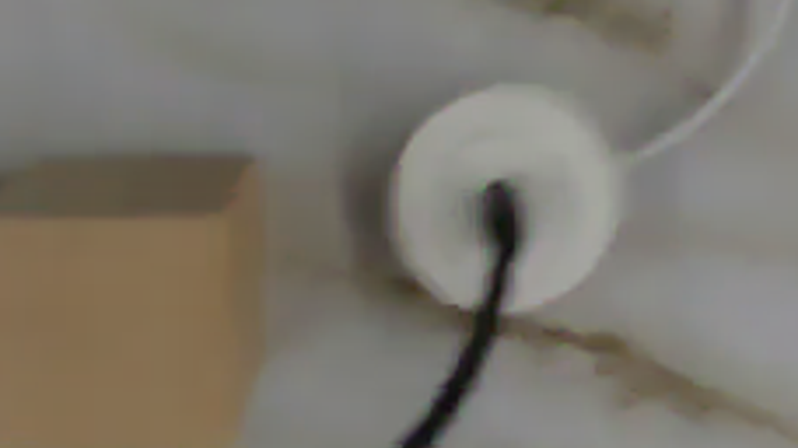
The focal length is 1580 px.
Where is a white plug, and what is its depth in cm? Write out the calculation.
Location: (512, 138)
Edge pixels: (427, 122), (582, 278)
Size in the image = sqrt((582 - 427)^2 + (278 - 122)^2) = 220 px
Actual size ≈ 5.8 cm
Distance = focal length * actual size / size in the image = 1580 * 5.8 / 220 = 41.7 cm
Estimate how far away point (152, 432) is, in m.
0.386
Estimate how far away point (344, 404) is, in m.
0.447
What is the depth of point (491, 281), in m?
0.414
